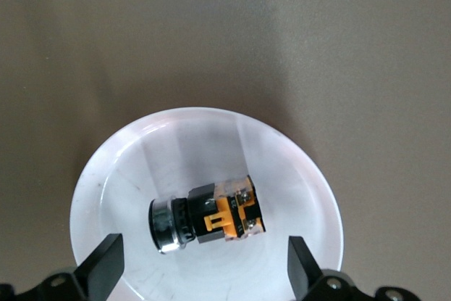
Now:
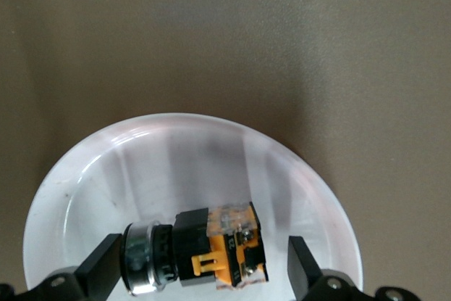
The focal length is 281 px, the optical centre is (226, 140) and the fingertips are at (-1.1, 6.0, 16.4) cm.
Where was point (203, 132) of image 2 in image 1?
[204, 122]
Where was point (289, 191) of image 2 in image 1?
[278, 163]
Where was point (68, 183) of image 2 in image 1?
[100, 174]
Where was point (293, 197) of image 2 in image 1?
[282, 168]
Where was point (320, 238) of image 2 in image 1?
[307, 200]
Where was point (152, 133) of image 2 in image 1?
[164, 126]
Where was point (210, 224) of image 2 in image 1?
[216, 192]
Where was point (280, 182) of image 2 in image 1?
[270, 156]
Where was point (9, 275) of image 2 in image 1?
[57, 255]
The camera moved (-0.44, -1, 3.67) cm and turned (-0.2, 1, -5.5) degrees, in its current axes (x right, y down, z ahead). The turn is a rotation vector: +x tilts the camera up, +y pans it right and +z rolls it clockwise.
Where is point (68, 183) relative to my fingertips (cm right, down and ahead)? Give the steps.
Same point in image 1: (100, 174)
Lens distortion: small
Without the rotation = (100, 174) rotated by (0.2, -1, 5.5) degrees = (91, 161)
Parallax in x = 91 - 68 = 23 px
Pixels from centre = 91 - 226 = -135 px
Depth = (focal length * move right - pixels from centre * move ahead) / parallax = (281 * (-0.44) - (-135) * 3.67) / 23 = (-123.64 - (-495.45)) / 23 = 371.81 / 23 = 16.2 cm
Right of the camera: about -9.3 cm
Down from the camera: about 2.5 cm
Offset = (right, down, depth) - fingertips = (-9.3, 2.5, 16.2) - (-1.1, 6.0, 16.4) = (-8.2, -3.5, -0.2) cm
Between the fingers? no
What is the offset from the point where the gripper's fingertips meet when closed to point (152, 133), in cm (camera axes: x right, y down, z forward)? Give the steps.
Same point in image 1: (164, 126)
Lens distortion: small
Without the rotation = (164, 126) rotated by (0.2, -1, 5.5) degrees = (161, 119)
Parallax in y = 119 - 133 = -14 px
Pixels from centre = 119 - 140 = -21 px
Depth = (focal length * move down - pixels from centre * move ahead) / parallax = (281 * (-1) - (-21) * 3.67) / (-14) = (-281 - (-77.07)) / (-14) = -203.93 / (-14) = 14.6 cm
Right of the camera = (x - centre x) * depth / focal length = (152 - 226) * 14.6 / 281 = -3.8 cm
Down from the camera = (y - centre y) * depth / focal length = (133 - 140) * 14.6 / 281 = -0.4 cm
Offset = (right, down, depth) - fingertips = (-3.8, -0.4, 14.6) - (-1.1, 6.0, 16.4) = (-2.7, -6.4, -1.8) cm
Between the fingers? no
